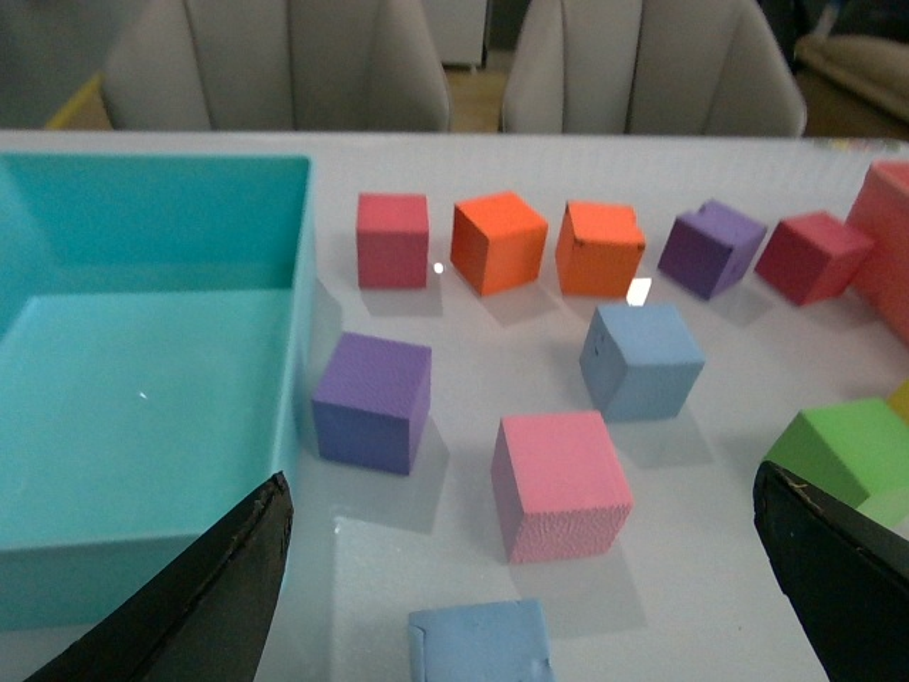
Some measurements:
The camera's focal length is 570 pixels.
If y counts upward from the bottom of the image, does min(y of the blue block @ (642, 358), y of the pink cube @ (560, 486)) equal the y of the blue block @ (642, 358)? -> no
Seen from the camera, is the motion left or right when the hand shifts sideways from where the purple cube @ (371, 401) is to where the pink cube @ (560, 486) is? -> right
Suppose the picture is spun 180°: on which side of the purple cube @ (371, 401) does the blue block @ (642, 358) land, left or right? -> left
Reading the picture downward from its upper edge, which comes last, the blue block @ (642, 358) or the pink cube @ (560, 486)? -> the pink cube
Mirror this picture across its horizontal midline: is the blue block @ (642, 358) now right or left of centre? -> right
